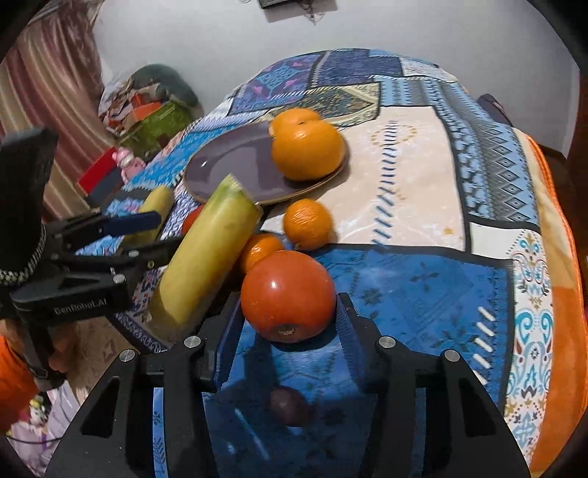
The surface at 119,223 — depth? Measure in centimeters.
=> 16 centimeters
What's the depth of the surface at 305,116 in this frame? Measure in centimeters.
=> 23 centimeters
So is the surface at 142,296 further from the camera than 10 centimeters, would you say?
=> Yes
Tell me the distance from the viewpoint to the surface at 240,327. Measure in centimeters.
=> 10 centimeters
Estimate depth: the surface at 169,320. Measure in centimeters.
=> 12 centimeters
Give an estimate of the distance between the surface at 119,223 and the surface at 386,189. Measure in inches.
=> 9 inches
